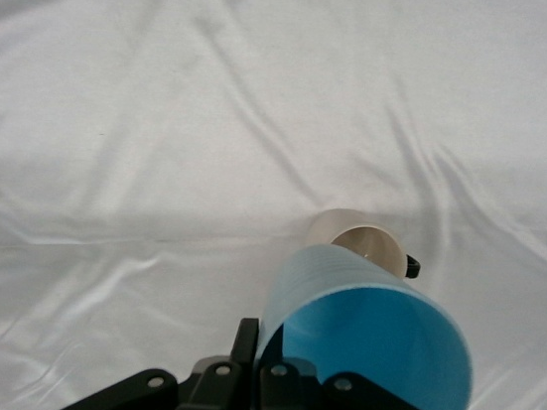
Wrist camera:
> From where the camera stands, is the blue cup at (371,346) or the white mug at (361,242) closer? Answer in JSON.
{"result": "blue cup"}
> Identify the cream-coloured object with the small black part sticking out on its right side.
It is a mug with a black handle.
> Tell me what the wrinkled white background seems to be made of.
Fabric or cloth.
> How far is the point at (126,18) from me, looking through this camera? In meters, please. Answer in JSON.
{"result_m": 0.394}
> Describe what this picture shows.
A black gripper at the bottom edge is at the rim of a light blue cup, with a cream mug with a black handle partly hidden behind it, against a wrinkled white cloth.
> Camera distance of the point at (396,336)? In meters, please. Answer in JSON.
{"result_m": 0.180}
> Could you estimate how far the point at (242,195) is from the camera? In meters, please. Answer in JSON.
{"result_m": 0.443}
